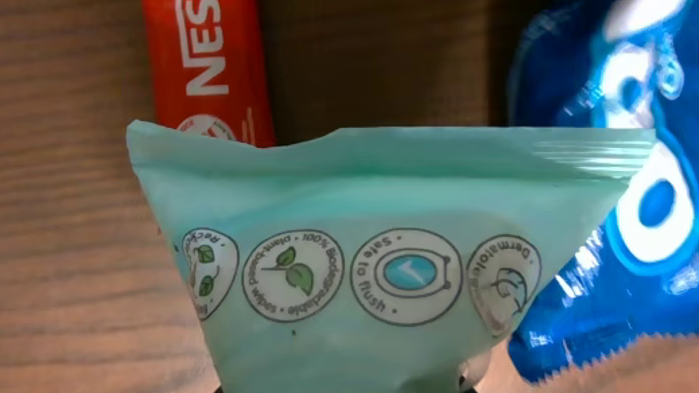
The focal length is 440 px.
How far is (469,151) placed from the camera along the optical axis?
0.07 m

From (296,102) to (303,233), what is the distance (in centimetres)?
5.5

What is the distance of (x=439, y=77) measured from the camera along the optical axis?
0.374 ft

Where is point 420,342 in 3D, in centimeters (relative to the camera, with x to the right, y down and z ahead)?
(1.0, 2.1, 6.3)

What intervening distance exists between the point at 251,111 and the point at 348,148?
0.04 metres

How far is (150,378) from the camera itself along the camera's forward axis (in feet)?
0.43

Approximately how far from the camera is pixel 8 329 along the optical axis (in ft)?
0.41

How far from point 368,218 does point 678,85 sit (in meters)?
0.07

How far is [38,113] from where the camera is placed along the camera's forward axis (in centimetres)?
11.1

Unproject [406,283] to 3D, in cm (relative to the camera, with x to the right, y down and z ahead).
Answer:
(0.8, 1.3, 6.5)

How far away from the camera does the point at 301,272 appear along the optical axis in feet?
0.22

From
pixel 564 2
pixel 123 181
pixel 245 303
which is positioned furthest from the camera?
pixel 123 181

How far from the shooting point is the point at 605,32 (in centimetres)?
8.3

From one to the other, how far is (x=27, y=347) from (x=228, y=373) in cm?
10.4

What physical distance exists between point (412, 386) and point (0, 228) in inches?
4.78

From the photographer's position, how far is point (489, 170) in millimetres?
71

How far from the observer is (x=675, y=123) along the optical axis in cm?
9.2

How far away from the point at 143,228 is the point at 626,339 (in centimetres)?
13.1

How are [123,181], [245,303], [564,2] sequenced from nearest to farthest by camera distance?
[245,303]
[564,2]
[123,181]

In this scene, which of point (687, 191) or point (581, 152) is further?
point (687, 191)

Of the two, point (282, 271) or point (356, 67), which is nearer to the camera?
point (282, 271)

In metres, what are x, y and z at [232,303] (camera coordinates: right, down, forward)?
(-0.018, 0.016, 0.066)

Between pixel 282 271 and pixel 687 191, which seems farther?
pixel 687 191
